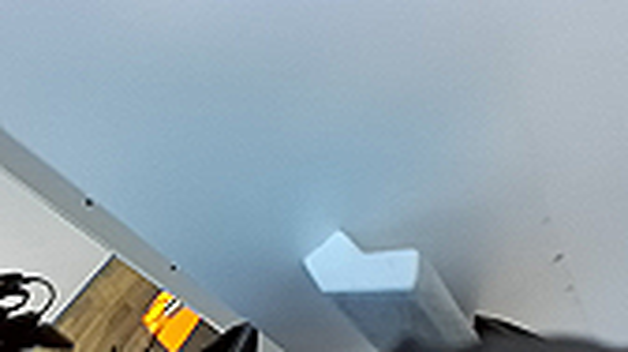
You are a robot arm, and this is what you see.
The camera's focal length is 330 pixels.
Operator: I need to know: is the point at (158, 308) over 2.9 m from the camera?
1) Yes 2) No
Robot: 2
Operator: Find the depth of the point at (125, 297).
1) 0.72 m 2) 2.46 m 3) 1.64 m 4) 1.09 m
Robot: 2
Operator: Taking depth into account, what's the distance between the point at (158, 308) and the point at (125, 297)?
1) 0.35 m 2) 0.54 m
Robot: 2
